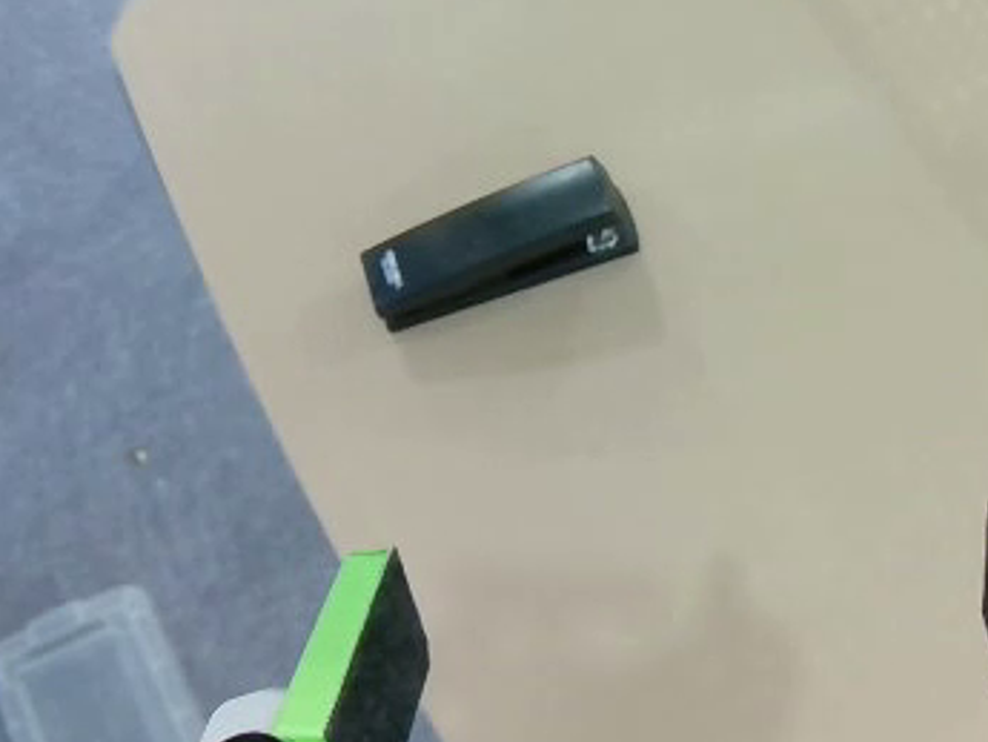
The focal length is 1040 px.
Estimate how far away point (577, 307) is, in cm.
46.5
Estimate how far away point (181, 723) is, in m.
1.25
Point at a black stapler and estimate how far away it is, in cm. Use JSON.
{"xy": [554, 224], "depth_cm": 42.7}
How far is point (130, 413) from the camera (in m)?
1.39
